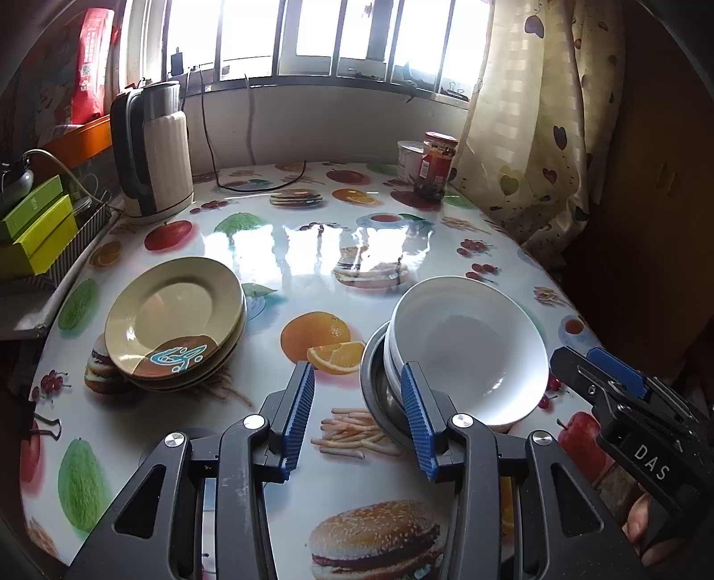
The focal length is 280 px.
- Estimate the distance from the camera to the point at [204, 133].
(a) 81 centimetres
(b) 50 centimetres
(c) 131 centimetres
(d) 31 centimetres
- b
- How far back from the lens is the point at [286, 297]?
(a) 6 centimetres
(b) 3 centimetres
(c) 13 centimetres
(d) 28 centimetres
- d
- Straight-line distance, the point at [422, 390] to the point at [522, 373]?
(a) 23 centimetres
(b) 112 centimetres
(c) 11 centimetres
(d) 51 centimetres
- c
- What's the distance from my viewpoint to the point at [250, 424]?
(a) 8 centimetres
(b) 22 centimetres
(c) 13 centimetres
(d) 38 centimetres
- a
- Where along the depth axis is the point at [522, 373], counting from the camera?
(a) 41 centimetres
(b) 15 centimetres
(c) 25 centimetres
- b
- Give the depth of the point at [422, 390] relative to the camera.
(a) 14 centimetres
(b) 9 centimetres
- b
